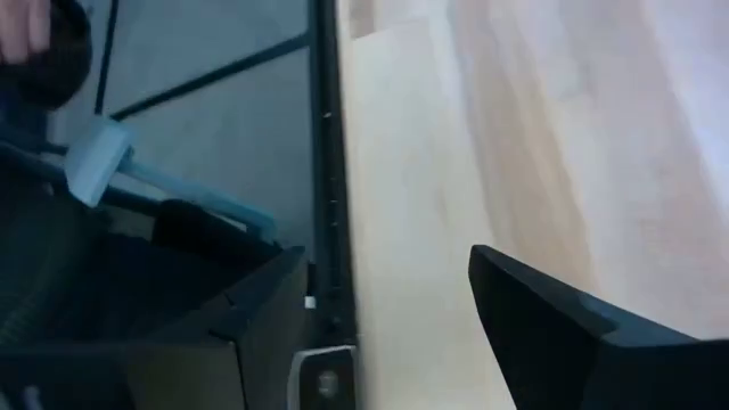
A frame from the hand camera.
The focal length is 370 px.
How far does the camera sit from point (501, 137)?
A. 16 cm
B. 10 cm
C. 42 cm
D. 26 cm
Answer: A
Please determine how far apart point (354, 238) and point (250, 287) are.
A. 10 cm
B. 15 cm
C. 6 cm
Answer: A
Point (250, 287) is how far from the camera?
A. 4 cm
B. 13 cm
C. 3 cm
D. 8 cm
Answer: D
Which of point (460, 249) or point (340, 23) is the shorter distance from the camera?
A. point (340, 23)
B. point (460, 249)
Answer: B
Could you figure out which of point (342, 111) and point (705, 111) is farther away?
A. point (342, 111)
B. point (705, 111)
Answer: A
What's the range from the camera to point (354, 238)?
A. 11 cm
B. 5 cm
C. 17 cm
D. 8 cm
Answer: C
